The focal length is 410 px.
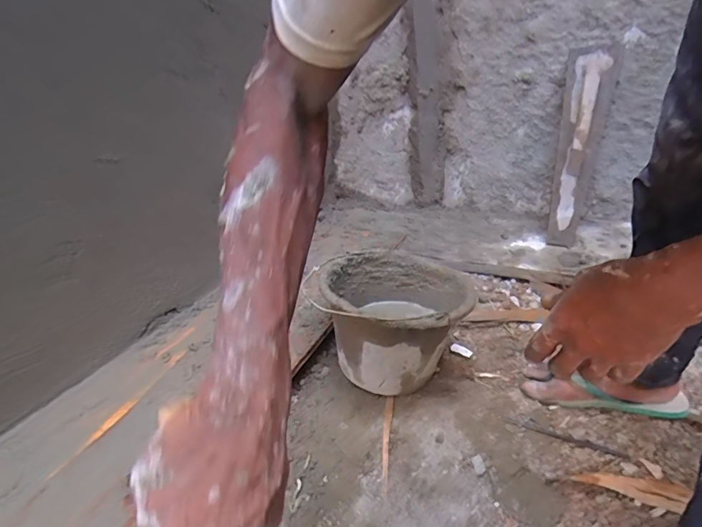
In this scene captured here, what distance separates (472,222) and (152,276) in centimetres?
97.2

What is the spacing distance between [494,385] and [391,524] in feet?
1.138

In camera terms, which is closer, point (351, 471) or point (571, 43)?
point (351, 471)

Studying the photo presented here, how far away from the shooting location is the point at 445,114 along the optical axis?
132.4 centimetres

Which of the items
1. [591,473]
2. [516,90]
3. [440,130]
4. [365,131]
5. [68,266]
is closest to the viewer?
[591,473]

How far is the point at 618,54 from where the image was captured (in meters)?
1.050

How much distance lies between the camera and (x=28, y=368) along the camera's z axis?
26.76 inches

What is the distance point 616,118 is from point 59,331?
1.389m

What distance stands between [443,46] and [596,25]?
40.8cm

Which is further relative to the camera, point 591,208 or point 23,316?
point 591,208

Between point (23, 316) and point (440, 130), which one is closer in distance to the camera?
point (23, 316)

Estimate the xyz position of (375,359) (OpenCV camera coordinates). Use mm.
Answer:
(44, 171, 722)

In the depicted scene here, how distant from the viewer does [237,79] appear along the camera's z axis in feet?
3.517

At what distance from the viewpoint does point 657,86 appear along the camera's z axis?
3.490ft

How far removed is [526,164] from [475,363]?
0.727 meters

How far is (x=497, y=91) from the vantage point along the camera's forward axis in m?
1.230

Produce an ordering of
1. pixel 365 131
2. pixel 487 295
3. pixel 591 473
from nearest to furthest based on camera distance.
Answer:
pixel 591 473
pixel 487 295
pixel 365 131

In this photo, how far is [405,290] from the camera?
908mm

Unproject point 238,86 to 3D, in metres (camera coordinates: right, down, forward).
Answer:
(-0.302, -0.478, 1.098)

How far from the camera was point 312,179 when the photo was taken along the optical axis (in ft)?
1.061

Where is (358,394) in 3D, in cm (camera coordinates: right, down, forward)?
(1.5, 25.7, 79.7)

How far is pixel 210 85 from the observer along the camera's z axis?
982mm

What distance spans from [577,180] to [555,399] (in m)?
0.653
